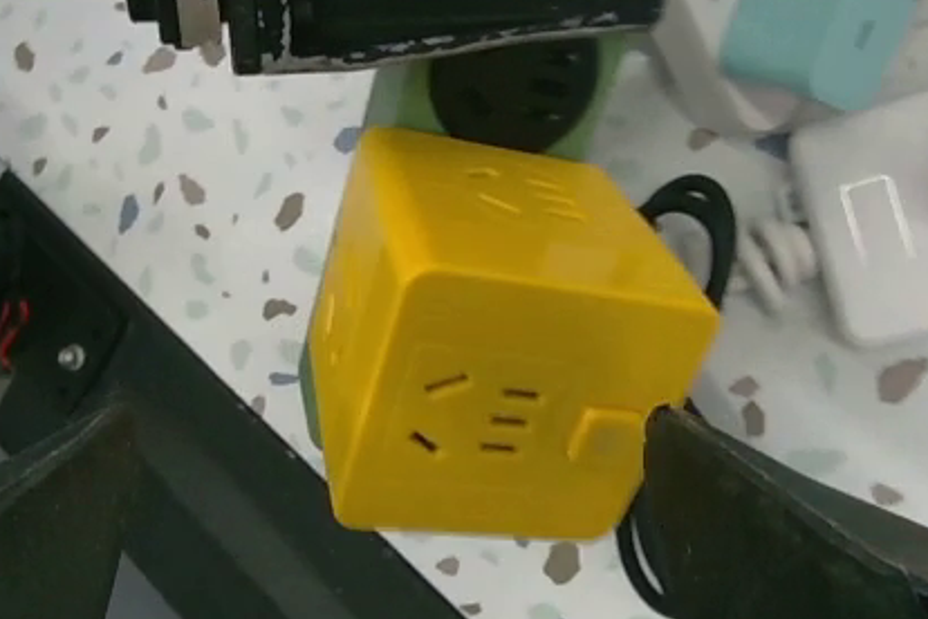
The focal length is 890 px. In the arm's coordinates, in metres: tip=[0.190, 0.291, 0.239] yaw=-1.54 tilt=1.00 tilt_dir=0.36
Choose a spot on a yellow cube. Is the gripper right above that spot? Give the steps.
Yellow cube: at (505, 324)
Spot straight below the gripper: (390, 426)
Gap right in the image ≈ 0.021 m
Gap up in the image ≈ 0.017 m
Image right, in the arm's axes = (cos(yaw), sin(yaw)) = (cos(-1.54), sin(-1.54)) = (0.031, -1.000)
Image up, in the arm's axes = (-sin(yaw), cos(yaw)) = (1.000, 0.031)
Move = gap right × image right + gap up × image up = 0.021 × (0.031, -1.000) + 0.017 × (1.000, 0.031) = (0.018, -0.020) m
New position = tip + move = (0.190, 0.291) + (0.018, -0.020) = (0.208, 0.271) m
Length of the move = √(0.018² + (-0.020)²) = 0.027 m
Lined up (within 0.02 m)? 0.027 ≥ 0.02, so no
